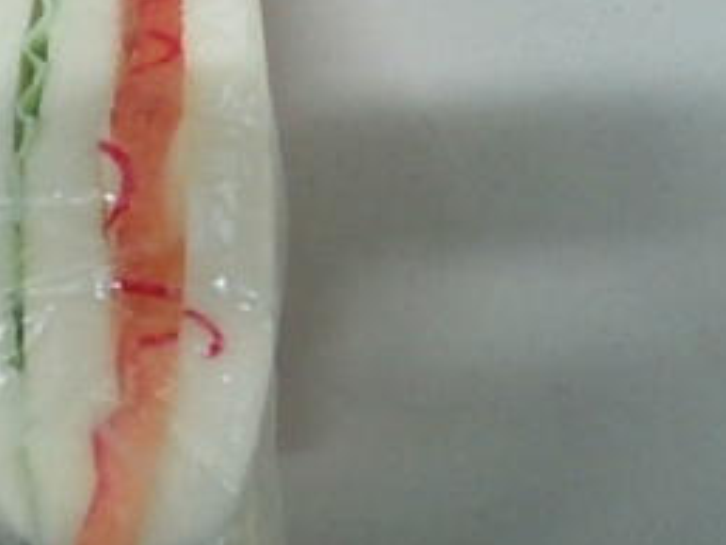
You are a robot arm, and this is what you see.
The camera depth at pixel <83, 348> is 12.8 cm.
The depth of pixel <611, 165> is 23.4 cm.
As for pixel <117, 464> and pixel <569, 26>, the farther away is pixel <569, 26>.
The camera sees pixel <272, 320> at a depth of 13.5 cm.
The estimated distance from pixel <117, 464> to pixel <272, 320> is 2.6 cm.
